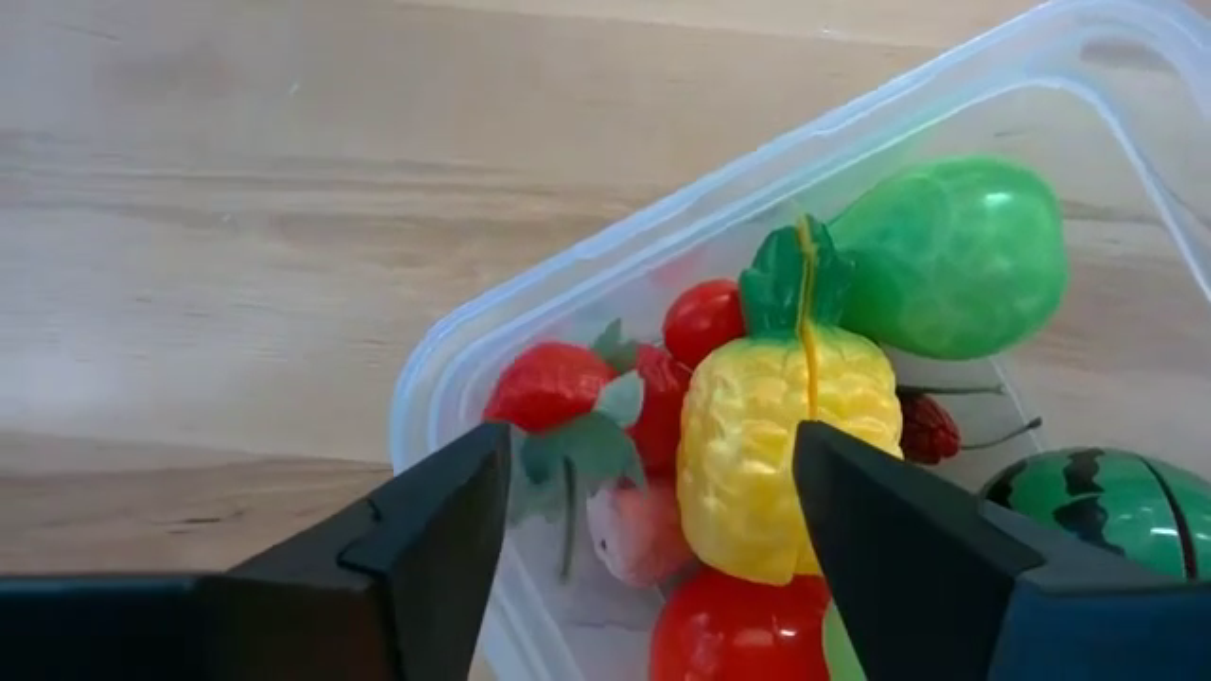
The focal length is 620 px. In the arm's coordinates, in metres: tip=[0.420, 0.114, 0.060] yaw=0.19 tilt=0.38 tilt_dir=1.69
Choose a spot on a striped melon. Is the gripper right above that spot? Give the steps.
Striped melon: pixel (1098, 500)
Going straight down, the gripper lands at: (650, 432)
Gap right in the picture ≈ 0.097 m
Gap up in the picture ≈ -0.014 m
Picture right, in the arm's axes = (cos(yaw), sin(yaw)) = (cos(0.19), sin(0.19)) = (0.982, 0.189)
Picture up, in the arm's axes = (-sin(yaw), cos(yaw)) = (-0.189, 0.982)
Move = gap right × picture right + gap up × picture up = 0.097 × (0.982, 0.189) + (-0.014) × (-0.189, 0.982) = (0.098, 0.005) m
New position = tip + move = (0.420, 0.114) + (0.098, 0.005) = (0.518, 0.119) m
Distance to move = √(0.098² + 0.005²) = 0.098 m
Lined up (within 0.02 m)? 0.098 ≥ 0.02, so no
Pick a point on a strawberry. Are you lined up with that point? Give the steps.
Strawberry: pixel (551, 384)
Going straight down, the gripper lands at: (650, 432)
Gap right in the picture ≈ -0.022 m
Gap up in the picture ≈ 0.010 m
Picture right, in the arm's axes = (cos(yaw), sin(yaw)) = (cos(0.19), sin(0.19)) = (0.982, 0.189)
Picture up, in the arm's axes = (-sin(yaw), cos(yaw)) = (-0.189, 0.982)
Move = gap right × picture right + gap up × picture up = -0.022 × (0.982, 0.189) + 0.010 × (-0.189, 0.982) = (-0.023, 0.006) m
New position = tip + move = (0.420, 0.114) + (-0.023, 0.006) = (0.397, 0.120) m
Distance to move = √((-0.023)² + 0.006²) = 0.024 m
Lined up (within 0.02 m)? 0.024 ≥ 0.02, so no
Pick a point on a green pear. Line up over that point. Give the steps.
Green pear: pixel (956, 256)
Going straight down, the gripper lands at: (650, 432)
Gap right in the picture ≈ 0.065 m
Gap up in the picture ≈ 0.038 m
Picture right, in the arm's axes = (cos(yaw), sin(yaw)) = (cos(0.19), sin(0.19)) = (0.982, 0.189)
Picture up, in the arm's axes = (-sin(yaw), cos(yaw)) = (-0.189, 0.982)
Move = gap right × picture right + gap up × picture up = 0.065 × (0.982, 0.189) + 0.038 × (-0.189, 0.982) = (0.057, 0.050) m
New position = tip + move = (0.420, 0.114) + (0.057, 0.050) = (0.477, 0.164) m
Distance to move = √(0.057² + 0.050²) = 0.076 m
Already lined up (within 0.02 m)? 0.076 ≥ 0.02, so no
